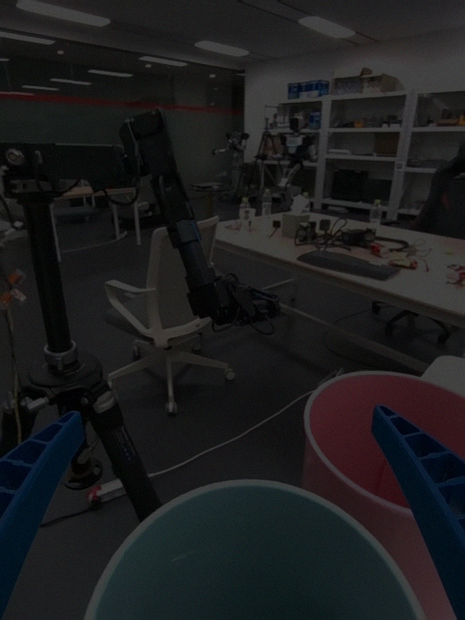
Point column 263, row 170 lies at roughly seven hundred six centimetres from the camera.
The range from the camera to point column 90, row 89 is six hundred thirty centimetres.
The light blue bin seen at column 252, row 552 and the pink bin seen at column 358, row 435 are eighteen centimetres apart.
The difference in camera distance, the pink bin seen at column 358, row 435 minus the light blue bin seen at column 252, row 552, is thirteen centimetres.
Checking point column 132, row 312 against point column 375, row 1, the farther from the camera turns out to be point column 375, row 1.
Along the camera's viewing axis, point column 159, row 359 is two hundred fourteen centimetres out.
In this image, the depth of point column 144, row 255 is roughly four hundred fifty-three centimetres.
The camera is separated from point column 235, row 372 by two hundred twenty-eight centimetres.
